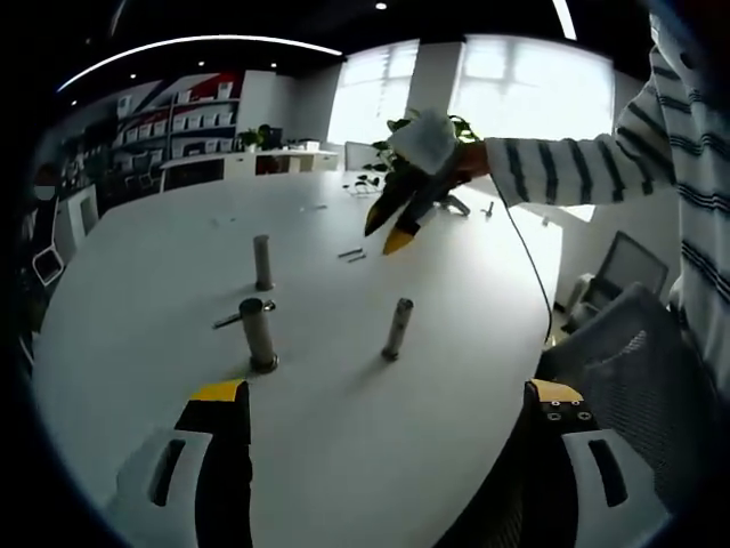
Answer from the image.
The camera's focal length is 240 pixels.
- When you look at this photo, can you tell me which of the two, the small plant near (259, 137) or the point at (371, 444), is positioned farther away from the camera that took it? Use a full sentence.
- Between the point at (371, 444) and the small plant near (259, 137), the one that lies farther from the camera is the small plant near (259, 137).
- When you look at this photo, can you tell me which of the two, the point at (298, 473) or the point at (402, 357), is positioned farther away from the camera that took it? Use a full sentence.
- Between the point at (402, 357) and the point at (298, 473), the one that lies farther from the camera is the point at (402, 357).
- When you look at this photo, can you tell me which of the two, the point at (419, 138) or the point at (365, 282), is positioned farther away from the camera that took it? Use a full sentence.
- Between the point at (365, 282) and the point at (419, 138), the one that lies farther from the camera is the point at (365, 282).
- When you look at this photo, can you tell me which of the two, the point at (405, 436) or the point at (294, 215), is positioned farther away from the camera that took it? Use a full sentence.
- Between the point at (294, 215) and the point at (405, 436), the one that lies farther from the camera is the point at (294, 215).
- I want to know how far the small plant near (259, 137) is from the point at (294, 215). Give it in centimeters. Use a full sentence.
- The small plant near (259, 137) and the point at (294, 215) sit about 294.7 centimeters from each other.
